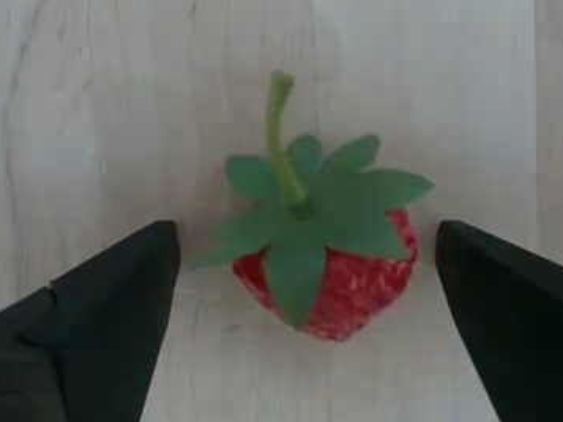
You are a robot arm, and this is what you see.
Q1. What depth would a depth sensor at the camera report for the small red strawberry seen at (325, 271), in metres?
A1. Its depth is about 0.080m.

